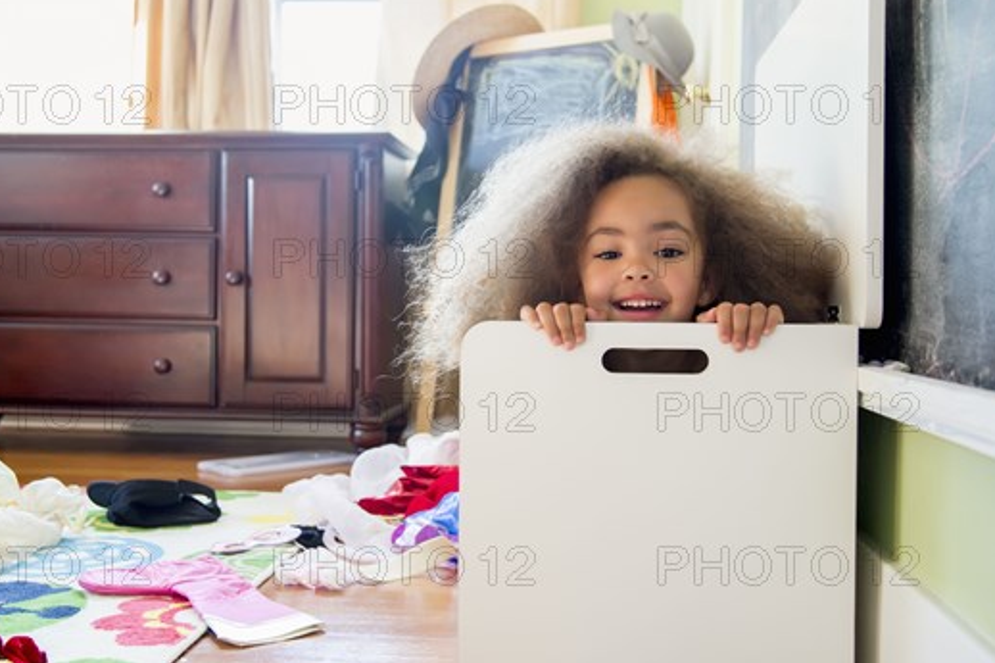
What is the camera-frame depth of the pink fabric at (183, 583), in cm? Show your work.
Opposite edges: (86, 573), (287, 613)
True span across the line of sight ~ 25.4 cm
Apparent span = sqrt((287 - 86)**2 + (613 - 573)**2) = 205 px
Focal length ~ 1130 px
Distance = focal length * true span / apparent span = 1130 * 25.4 / 205 = 140.0 cm
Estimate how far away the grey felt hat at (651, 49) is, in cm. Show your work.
Opposite edges: (615, 12), (691, 65)
True span across the line of sight ~ 20.6 cm
Apparent span = sqrt((691 - 615)**2 + (65 - 12)**2) = 93 px
Distance = focal length * true span / apparent span = 1130 * 20.6 / 93 = 250.3 cm
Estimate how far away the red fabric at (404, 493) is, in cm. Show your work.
Opposite edges: (358, 504), (458, 468)
True span across the line of sight ~ 18.2 cm
Apparent span = sqrt((458 - 358)**2 + (504 - 468)**2) = 106 px
Distance = focal length * true span / apparent span = 1130 * 18.2 / 106 = 194.0 cm
